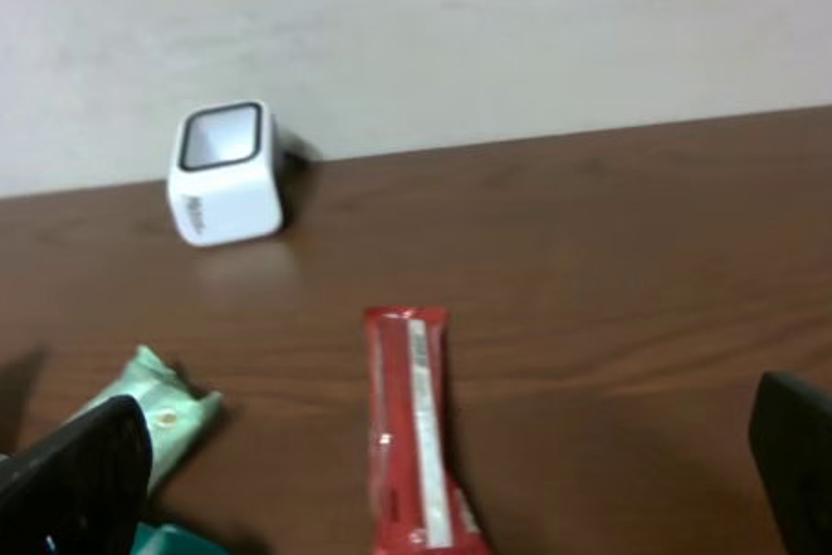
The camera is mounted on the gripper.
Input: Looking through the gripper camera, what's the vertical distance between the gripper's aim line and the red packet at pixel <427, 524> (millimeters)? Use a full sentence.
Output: The gripper's vertical error to the red packet at pixel <427, 524>, expressed in its own frame, is 142 millimeters down.
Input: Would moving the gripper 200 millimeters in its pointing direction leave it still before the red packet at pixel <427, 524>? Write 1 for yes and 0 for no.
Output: 0
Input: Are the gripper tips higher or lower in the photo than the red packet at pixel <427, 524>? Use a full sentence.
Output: In the photo, the gripper tips appear higher than the red packet at pixel <427, 524>.
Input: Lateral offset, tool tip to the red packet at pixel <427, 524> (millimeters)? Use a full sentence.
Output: With respect to the gripper tips, the lateral displacement of the red packet at pixel <427, 524> is 4 millimeters left.
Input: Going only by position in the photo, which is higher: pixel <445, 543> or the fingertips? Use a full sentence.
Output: In the photo, the fingertips appear higher than pixel <445, 543>.
